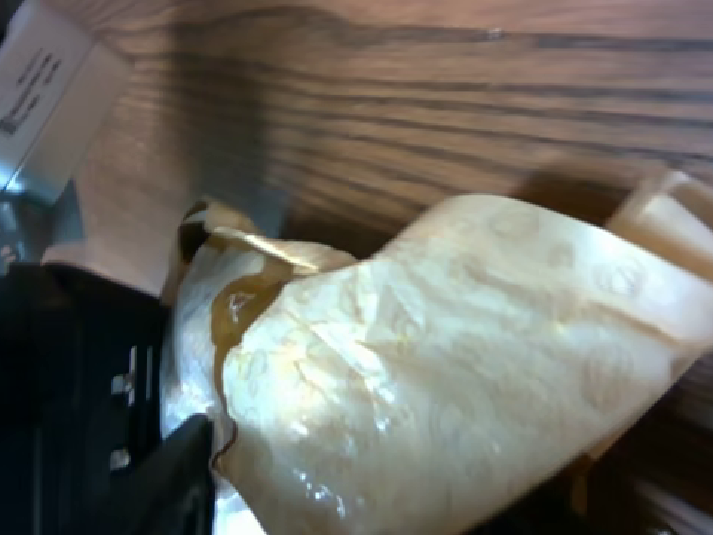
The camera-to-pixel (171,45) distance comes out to 180 millimetres.
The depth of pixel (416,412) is 71 millimetres.
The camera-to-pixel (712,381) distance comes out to 75 millimetres.
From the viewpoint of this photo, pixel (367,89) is 112 millimetres away.
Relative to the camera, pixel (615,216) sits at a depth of 76 millimetres.
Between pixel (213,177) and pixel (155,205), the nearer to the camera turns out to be pixel (213,177).
